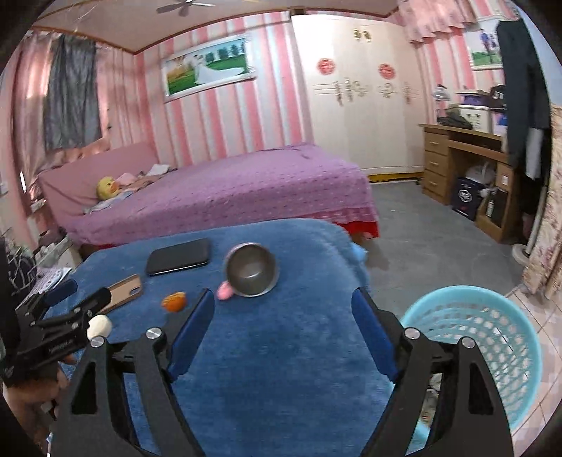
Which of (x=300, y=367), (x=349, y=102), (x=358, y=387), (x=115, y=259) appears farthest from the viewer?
(x=349, y=102)

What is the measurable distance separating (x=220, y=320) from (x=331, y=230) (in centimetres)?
31.4

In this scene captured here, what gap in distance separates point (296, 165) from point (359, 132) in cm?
138.1

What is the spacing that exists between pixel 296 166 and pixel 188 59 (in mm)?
2565

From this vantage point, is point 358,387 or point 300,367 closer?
point 358,387

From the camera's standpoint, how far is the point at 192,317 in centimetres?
8.6

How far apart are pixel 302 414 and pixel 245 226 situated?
1.336 ft

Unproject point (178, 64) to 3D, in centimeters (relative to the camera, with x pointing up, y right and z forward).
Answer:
(230.5, -143.4, 206.4)

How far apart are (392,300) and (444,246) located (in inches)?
24.21

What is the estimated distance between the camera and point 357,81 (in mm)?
1851

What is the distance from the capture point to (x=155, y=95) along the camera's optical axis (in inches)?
87.93

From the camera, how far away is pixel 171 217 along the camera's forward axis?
1.023 m

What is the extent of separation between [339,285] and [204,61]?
3168 mm

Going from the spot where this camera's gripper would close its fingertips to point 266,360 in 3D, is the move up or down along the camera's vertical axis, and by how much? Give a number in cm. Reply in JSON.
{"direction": "down", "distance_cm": 10.8}

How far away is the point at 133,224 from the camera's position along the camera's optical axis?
102.4 centimetres

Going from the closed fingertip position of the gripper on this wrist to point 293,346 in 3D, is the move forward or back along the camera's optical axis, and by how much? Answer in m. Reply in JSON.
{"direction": "forward", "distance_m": 0.096}

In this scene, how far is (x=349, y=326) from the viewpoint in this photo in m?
0.237

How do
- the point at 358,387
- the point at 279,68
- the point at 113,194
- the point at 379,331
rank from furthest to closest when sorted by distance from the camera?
the point at 279,68 → the point at 113,194 → the point at 358,387 → the point at 379,331

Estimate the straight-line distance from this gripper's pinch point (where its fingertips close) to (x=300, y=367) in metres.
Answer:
0.130

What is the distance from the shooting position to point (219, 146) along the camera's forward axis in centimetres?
268.4

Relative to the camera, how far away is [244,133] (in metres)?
2.633

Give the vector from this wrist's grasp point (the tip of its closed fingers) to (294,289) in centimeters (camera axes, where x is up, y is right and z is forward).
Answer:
(-4.8, 1.7, 17.6)

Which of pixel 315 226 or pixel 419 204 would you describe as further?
pixel 419 204

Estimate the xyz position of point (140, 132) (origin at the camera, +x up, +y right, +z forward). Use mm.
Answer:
(1438, -2051, 2397)

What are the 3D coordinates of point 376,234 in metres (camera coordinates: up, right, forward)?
(-0.017, 0.495, 1.067)

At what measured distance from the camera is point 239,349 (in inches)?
9.04
